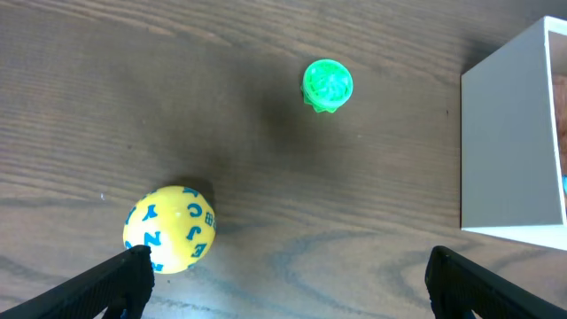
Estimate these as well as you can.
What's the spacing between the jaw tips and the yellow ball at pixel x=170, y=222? 12.8 cm.
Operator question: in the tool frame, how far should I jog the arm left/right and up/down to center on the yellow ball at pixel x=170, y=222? Left: 7.8 cm, down: 5.3 cm.
